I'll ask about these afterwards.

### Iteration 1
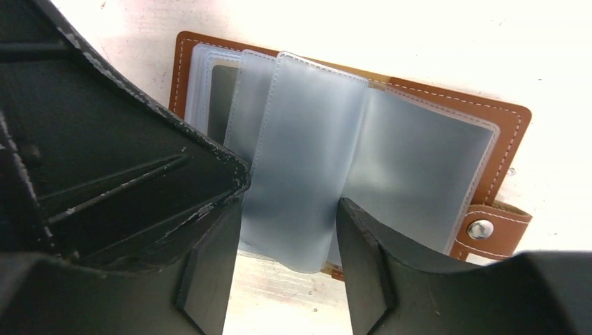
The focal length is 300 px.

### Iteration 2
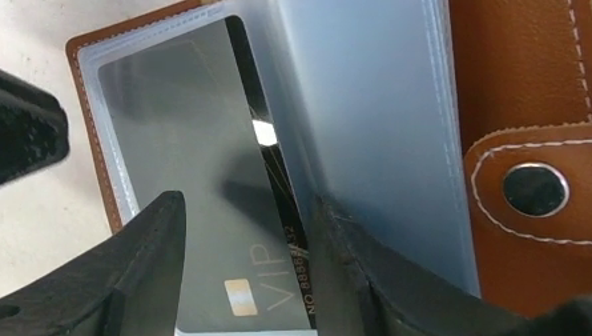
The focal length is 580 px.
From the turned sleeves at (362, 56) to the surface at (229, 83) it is 1.6 inches.
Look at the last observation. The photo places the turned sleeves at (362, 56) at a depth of 4.8 inches.
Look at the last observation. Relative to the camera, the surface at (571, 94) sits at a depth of 4.2 inches.

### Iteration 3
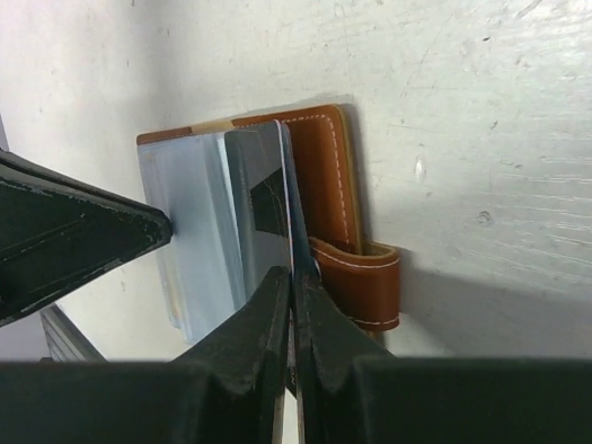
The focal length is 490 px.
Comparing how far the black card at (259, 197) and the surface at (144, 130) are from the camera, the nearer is the black card at (259, 197).
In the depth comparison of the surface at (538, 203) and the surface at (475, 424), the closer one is the surface at (475, 424).
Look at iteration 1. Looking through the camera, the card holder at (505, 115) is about 5.2 inches away.

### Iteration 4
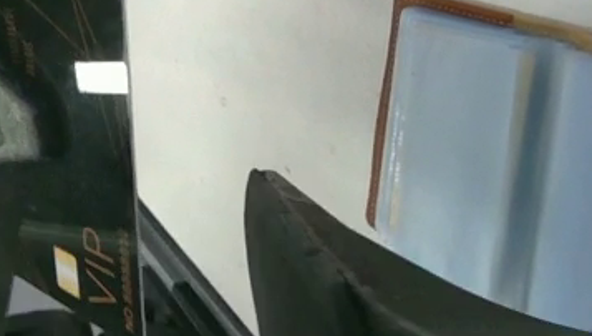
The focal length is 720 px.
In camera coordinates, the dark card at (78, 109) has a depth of 6.1 inches.
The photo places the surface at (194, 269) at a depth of 22.4 inches.
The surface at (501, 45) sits 9.7 inches from the camera.
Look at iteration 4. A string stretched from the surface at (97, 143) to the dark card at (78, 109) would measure 0.4 inches.
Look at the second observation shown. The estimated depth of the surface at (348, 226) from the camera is 4.6 inches.
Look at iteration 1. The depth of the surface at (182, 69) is 6.0 inches.
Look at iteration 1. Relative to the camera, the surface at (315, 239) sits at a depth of 5.9 inches.
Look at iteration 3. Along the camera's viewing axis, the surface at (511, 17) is 3.9 inches out.
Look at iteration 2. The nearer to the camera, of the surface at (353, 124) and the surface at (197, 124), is the surface at (353, 124).
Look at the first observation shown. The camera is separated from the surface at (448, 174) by 5.3 inches.
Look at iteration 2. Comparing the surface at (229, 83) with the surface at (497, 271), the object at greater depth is the surface at (229, 83).
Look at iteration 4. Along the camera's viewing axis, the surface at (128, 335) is 6.7 inches out.
